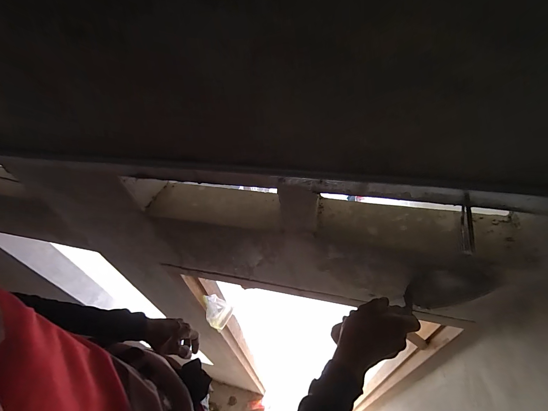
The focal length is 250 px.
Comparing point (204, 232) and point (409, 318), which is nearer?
point (409, 318)

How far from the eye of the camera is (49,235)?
0.722m

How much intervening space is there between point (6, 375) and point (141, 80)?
34.4cm

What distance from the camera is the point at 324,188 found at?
34.6 centimetres

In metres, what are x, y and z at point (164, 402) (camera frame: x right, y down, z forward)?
(-0.156, 0.282, 0.358)

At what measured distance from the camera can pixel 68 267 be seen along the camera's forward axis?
1.179m

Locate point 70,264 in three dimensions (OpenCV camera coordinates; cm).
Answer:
(-96.6, 28.1, 119.3)

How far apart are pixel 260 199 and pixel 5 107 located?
1.656ft

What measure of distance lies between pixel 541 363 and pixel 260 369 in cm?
213.1

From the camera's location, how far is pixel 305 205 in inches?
15.41

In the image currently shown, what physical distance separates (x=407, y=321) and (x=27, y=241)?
1.435 metres

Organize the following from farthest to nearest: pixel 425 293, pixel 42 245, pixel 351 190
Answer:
pixel 42 245 > pixel 425 293 > pixel 351 190

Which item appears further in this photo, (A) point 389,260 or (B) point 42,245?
(B) point 42,245

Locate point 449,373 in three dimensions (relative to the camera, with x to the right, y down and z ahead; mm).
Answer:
(458, 439, 655)

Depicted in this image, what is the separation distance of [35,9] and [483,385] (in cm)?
94.0

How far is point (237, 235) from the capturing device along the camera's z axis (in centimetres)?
50.1

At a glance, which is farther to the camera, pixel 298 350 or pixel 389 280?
pixel 298 350

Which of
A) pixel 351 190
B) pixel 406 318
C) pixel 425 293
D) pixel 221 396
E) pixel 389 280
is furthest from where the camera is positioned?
pixel 221 396

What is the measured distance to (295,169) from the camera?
35.3 centimetres

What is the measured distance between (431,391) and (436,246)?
0.626m

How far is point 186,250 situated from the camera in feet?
1.978

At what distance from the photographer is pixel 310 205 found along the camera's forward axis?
389 millimetres

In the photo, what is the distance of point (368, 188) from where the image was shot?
0.328m
